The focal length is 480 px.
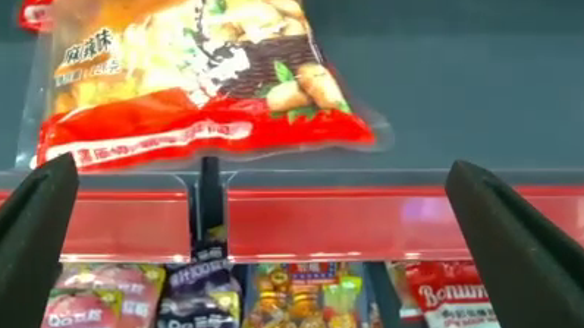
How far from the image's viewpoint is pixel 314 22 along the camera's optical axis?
1.151ft

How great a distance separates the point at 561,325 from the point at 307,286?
50.4 cm

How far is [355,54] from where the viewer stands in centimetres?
32.5

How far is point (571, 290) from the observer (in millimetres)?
89

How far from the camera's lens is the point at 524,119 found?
29.4cm

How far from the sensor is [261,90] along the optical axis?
234 mm

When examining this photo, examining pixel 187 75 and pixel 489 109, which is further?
pixel 489 109

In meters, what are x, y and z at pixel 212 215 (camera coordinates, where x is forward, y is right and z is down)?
(0.243, -0.042, 0.027)

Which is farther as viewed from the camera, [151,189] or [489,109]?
[489,109]

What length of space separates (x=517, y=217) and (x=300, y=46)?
0.157m

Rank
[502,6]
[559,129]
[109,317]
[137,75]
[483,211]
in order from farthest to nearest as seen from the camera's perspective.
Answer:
[109,317] > [502,6] > [559,129] > [137,75] > [483,211]

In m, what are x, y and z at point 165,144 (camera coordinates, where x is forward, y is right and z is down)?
(0.221, -0.061, -0.009)

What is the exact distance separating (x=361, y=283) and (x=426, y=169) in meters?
0.367

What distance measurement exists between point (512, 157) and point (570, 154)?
0.104 ft

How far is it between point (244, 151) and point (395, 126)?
9.3 cm

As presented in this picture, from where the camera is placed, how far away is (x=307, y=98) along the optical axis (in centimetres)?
24.6

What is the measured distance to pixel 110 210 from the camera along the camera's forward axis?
0.231 m

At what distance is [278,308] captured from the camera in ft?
1.810

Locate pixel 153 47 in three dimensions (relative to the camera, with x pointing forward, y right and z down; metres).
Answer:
(0.224, -0.067, -0.056)

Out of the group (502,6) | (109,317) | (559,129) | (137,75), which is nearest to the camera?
(137,75)

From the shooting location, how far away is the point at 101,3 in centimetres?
23.3

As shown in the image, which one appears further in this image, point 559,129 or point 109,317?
point 109,317

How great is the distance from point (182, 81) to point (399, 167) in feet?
0.388
